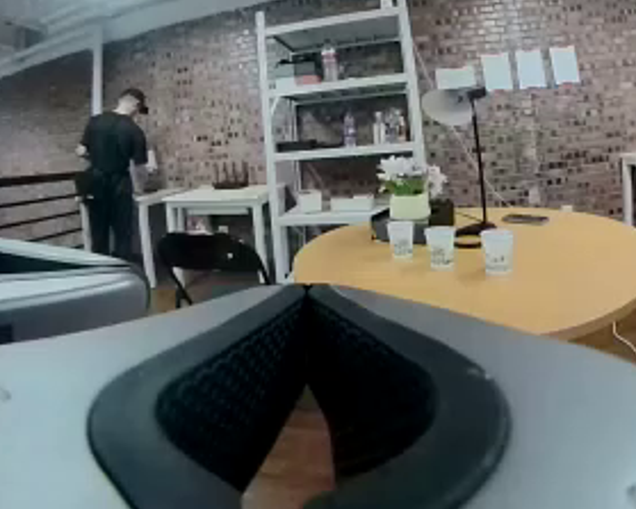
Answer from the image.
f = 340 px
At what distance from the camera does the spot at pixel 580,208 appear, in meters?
Approx. 2.293m.

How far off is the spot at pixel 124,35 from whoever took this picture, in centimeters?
Approx. 271.2cm.

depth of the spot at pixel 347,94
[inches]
Approx. 89.7in.

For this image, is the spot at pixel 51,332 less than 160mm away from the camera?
Yes.

